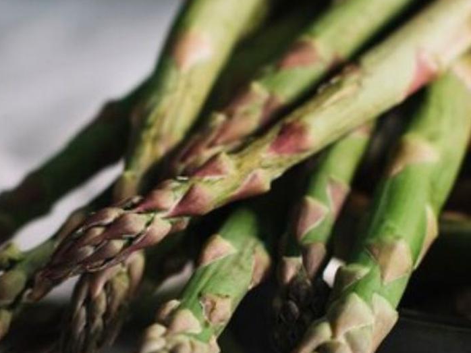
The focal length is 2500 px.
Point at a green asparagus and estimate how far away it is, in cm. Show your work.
Position in the image: (312, 240)
Edges: (279, 351), (356, 129)
Size in the image = √((356 − 279)² + (351 − 129)²) = 235 px
True size ≈ 4.3 cm
Distance = focal length × true size / size in the image = 2500 × 4.3 / 235 = 45.7 cm
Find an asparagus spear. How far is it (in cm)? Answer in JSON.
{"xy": [175, 113], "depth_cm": 50.0}
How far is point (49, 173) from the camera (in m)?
0.508
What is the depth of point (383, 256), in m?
0.449
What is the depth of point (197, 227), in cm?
48.5
